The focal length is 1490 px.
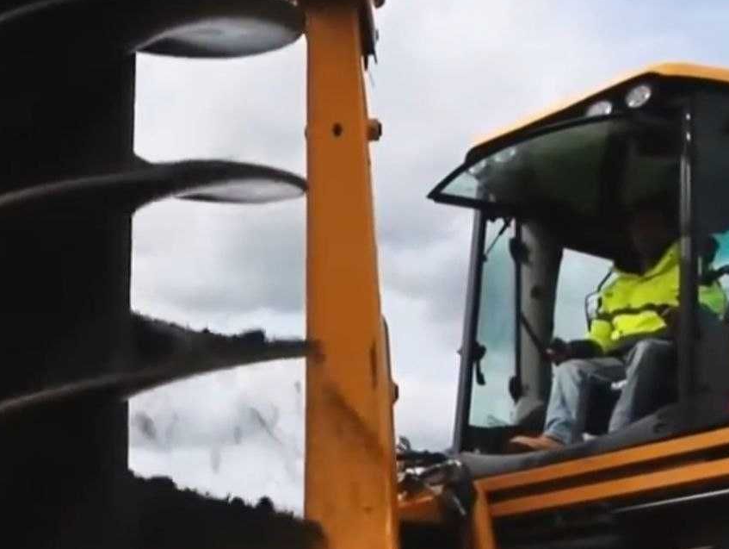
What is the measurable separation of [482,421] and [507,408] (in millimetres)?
107

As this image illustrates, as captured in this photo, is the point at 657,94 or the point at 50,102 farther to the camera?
the point at 657,94

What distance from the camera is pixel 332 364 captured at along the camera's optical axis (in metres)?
3.75

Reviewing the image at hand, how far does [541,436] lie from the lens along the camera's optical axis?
16.9ft

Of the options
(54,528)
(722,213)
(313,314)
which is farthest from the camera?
(722,213)

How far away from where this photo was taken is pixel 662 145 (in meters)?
4.93

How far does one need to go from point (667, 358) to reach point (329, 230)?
1.30 meters

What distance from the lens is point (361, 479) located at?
3.68 m

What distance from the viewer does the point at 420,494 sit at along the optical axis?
14.8ft

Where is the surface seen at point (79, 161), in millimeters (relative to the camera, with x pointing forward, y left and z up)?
(2116, 403, 160)

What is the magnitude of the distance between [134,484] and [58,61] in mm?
599

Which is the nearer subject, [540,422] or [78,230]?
[78,230]

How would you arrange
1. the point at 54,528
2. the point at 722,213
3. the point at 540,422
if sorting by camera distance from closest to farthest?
the point at 54,528 → the point at 722,213 → the point at 540,422

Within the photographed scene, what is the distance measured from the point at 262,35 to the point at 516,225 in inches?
144

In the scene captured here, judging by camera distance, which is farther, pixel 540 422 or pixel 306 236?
pixel 540 422

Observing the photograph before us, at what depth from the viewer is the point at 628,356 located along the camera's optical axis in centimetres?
493

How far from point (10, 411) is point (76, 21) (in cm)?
56

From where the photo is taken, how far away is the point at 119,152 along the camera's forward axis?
7.07 ft

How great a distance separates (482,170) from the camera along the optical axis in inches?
221

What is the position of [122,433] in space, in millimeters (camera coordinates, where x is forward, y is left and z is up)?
(2030, 330, -216)

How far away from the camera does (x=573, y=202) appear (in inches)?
223

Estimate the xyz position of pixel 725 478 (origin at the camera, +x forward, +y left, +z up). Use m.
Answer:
(4.14, -1.00, -0.57)

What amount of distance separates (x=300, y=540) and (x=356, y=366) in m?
1.61
